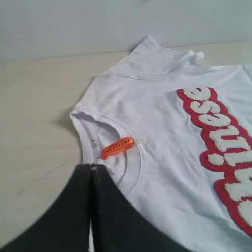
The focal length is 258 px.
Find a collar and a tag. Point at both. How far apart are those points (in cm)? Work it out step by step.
Collar: pixel (133, 163), depth ≈ 34.8 cm
Tag: pixel (117, 147), depth ≈ 35.8 cm
Gap across the image ≈ 2.9 cm
Depth gap = 35.8 - 34.8 = 1.0 cm
Straight-line distance = √(gap across the image² + depth gap²) = √(2.9² + 1.0²) = 3.1 cm
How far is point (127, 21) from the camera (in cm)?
62.5
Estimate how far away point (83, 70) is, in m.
0.59
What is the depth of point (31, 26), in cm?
61.3
